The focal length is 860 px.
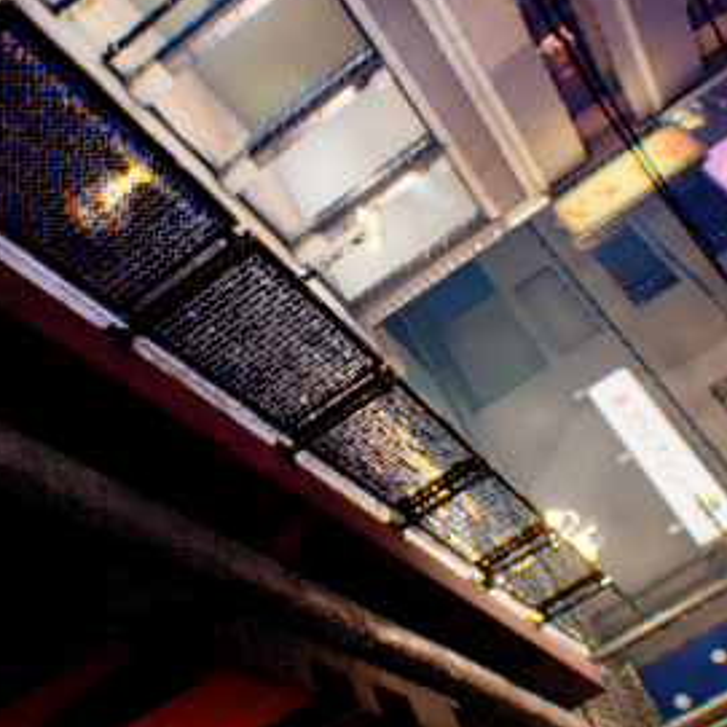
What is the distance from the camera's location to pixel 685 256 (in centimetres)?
3005

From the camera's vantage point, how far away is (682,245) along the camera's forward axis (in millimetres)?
30281

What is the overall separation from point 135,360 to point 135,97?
1083cm

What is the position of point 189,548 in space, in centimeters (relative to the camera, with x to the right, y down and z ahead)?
(-146, 151, 706)

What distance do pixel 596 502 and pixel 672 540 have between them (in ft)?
8.08

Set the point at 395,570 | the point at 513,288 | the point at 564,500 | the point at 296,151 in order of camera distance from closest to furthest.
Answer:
the point at 395,570, the point at 296,151, the point at 564,500, the point at 513,288

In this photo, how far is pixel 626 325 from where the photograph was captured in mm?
29935

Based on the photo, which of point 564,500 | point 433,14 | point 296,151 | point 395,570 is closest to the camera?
point 395,570

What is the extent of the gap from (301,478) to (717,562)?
2072cm

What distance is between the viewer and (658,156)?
19.9m

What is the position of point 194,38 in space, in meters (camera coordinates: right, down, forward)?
(-3.16, -6.02, 15.41)

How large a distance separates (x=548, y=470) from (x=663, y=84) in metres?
13.4

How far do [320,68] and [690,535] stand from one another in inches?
683

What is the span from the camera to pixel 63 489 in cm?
598

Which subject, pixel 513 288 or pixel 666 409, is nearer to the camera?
pixel 666 409

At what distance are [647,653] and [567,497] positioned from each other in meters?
5.06

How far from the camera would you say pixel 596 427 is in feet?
94.5

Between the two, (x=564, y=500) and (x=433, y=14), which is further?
(x=564, y=500)

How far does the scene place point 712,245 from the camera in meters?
30.6

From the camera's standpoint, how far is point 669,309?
29.5 metres

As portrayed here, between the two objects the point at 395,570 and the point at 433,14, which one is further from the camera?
the point at 433,14

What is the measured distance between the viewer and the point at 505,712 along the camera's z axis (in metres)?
13.1

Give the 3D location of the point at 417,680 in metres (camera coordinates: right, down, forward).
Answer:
(0.62, 3.90, 10.93)
